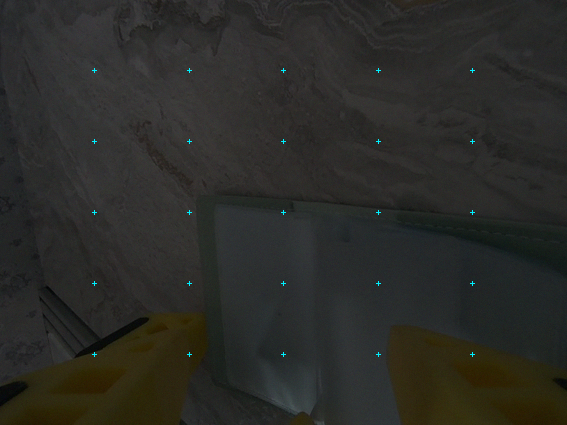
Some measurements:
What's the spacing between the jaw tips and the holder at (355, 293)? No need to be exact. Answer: Approx. 34 millimeters
